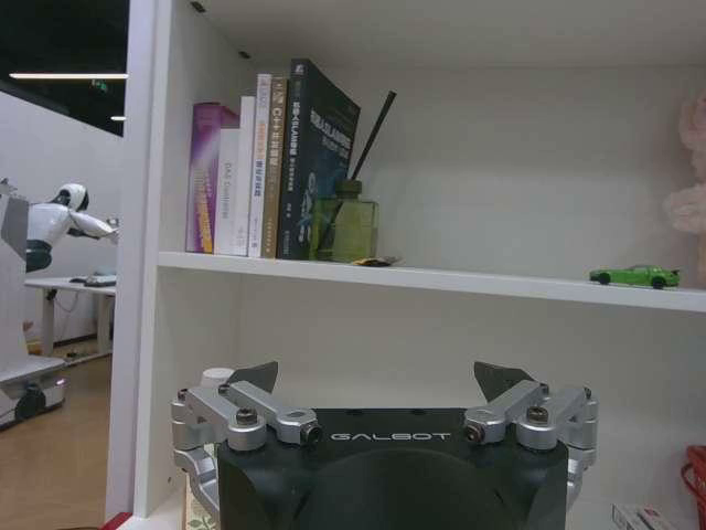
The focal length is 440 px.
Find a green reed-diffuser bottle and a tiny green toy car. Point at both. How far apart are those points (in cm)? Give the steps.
Green reed-diffuser bottle: pixel (344, 236), depth ≈ 60.6 cm
Tiny green toy car: pixel (641, 275), depth ≈ 44.5 cm
Offset in the image plane ≈ 31.4 cm
Depth offset = 60.6 − 44.5 = 16.1 cm
Total distance = √(offset in the image plane² + depth offset²) = √(31.4² + 16.1²) = 35.3 cm
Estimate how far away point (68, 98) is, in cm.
477.9
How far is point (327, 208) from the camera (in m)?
0.611
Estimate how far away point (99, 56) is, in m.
5.292
